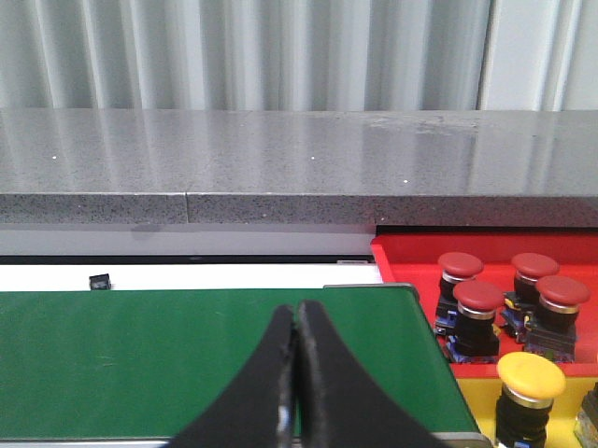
the red tray near (407, 250) camera depth	21.7 in
estimated depth of the yellow button near (531, 375)	10.8 in
the green belt near (187, 355) distance from viewpoint	12.0 in
